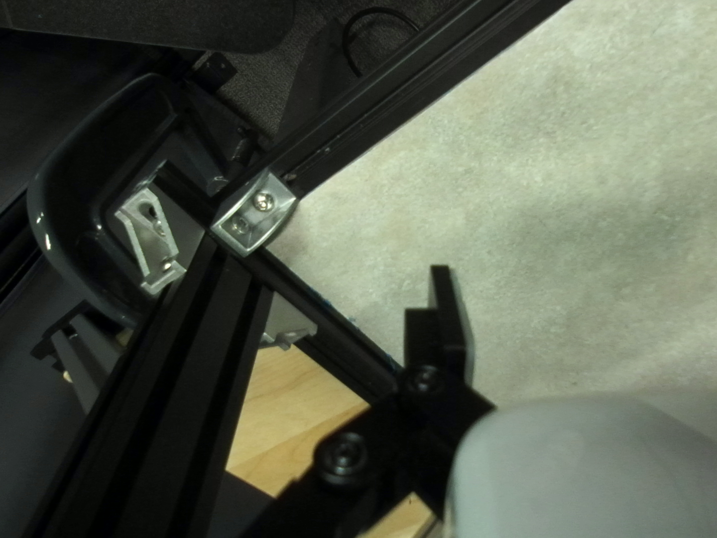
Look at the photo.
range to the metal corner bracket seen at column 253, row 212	0.23m
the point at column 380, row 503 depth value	0.10m
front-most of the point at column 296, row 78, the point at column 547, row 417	the point at column 547, row 417
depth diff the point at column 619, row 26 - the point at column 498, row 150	-0.03m
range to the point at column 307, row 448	0.35m
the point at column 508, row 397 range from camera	0.31m
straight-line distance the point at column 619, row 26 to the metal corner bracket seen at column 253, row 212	0.16m
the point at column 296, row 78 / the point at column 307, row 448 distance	0.87m
